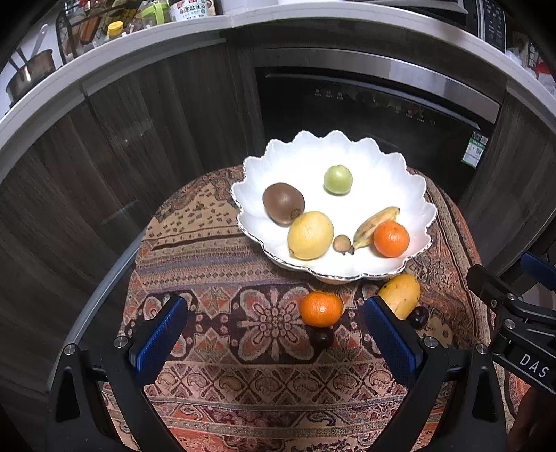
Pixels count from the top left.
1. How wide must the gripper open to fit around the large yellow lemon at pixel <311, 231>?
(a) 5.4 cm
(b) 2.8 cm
(a)
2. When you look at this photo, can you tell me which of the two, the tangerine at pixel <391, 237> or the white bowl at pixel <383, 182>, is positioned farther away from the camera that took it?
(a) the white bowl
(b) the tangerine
(a)
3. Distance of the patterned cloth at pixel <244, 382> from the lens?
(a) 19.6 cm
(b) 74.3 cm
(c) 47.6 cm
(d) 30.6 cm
(a)
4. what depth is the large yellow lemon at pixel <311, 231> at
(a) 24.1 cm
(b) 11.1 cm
(a)
